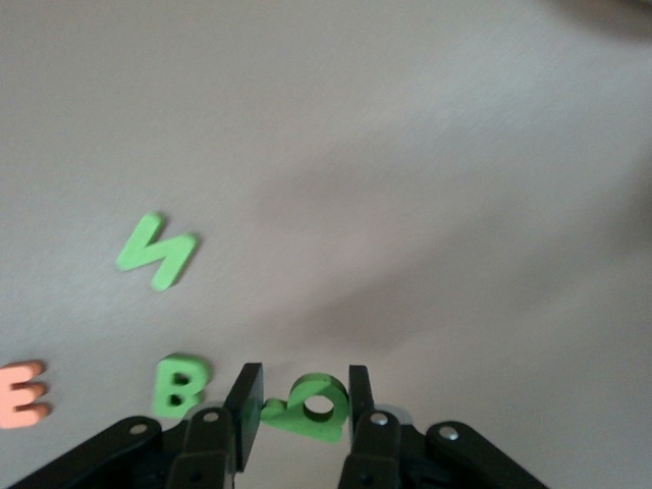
The surface at (603,315) and the surface at (210,287) are 0.231 m apart.
The scene depth at the surface at (515,101) is 0.221 m.
The surface at (141,292) is at a depth of 0.210 m.
From the viewpoint of this photo, the surface at (378,247) is 0.220 m away.
The distance of the surface at (515,101) from the surface at (378,247) is about 0.113 m.
